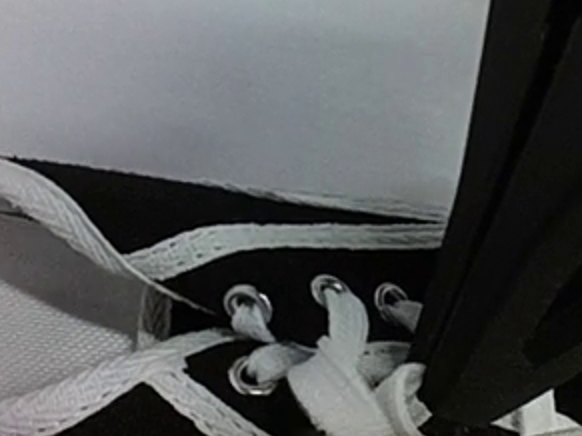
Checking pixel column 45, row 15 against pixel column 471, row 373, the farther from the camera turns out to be pixel column 45, row 15.
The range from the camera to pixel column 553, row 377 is 0.10m.
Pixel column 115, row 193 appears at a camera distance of 0.12m.
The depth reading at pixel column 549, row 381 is 0.10m.
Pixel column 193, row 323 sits 0.12m from the camera.
